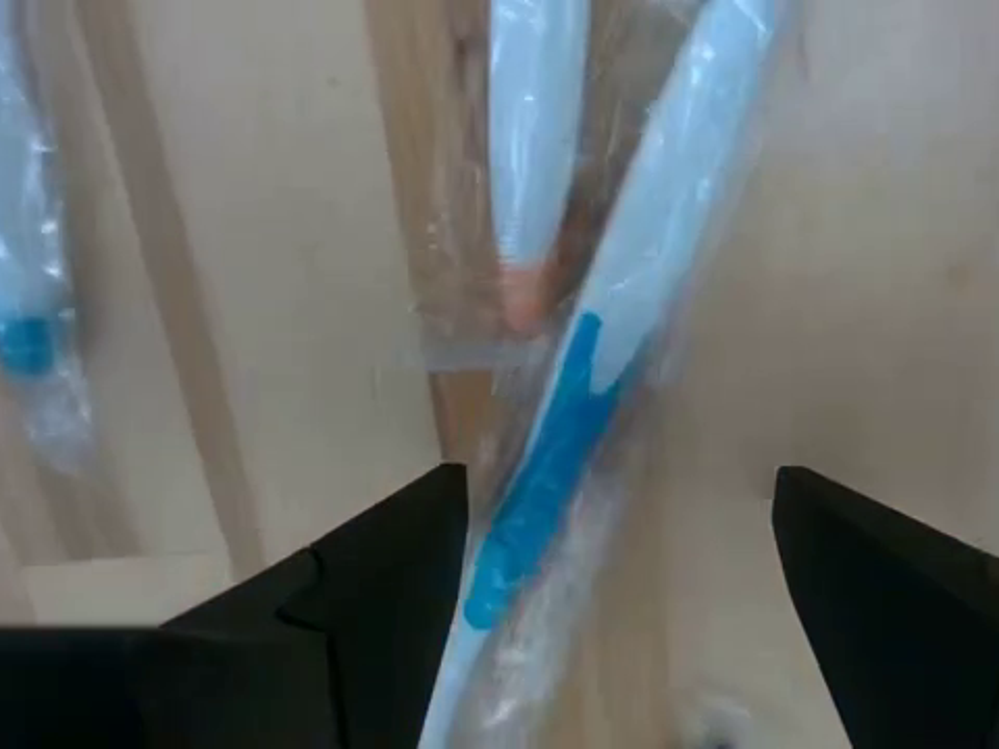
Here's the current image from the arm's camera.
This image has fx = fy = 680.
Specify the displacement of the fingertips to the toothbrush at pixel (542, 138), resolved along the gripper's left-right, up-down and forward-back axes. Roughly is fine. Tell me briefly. 12mm to the left, 54mm up and 3mm forward.
